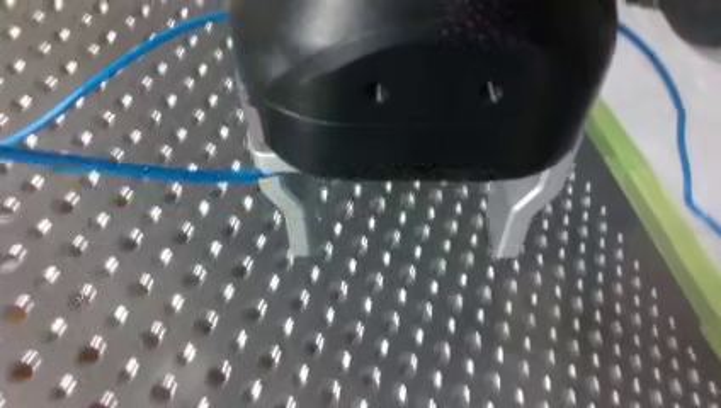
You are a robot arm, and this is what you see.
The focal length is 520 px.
### Next: pixel (281,260) or pixel (448,99), which is closer to the camera? Answer in a sentence.
In the depth comparison of pixel (281,260) and pixel (448,99), the closer one is pixel (448,99).

### Next: pixel (335,230) or pixel (150,344), which is closer to the camera? Answer in a sentence.
In the depth comparison of pixel (335,230) and pixel (150,344), the closer one is pixel (150,344).

### At what distance from the camera does pixel (318,368) appear? Tell me briefly.
The range from the camera to pixel (318,368) is 21.3 cm.

### Estimate how far from the lens pixel (123,223) is. Tell me briefly.
The camera's distance to pixel (123,223) comes out to 21.0 cm.

### Please tell me the depth of pixel (136,303) as seen from the camera. Tell me briefly.
The range from the camera to pixel (136,303) is 19.7 cm.

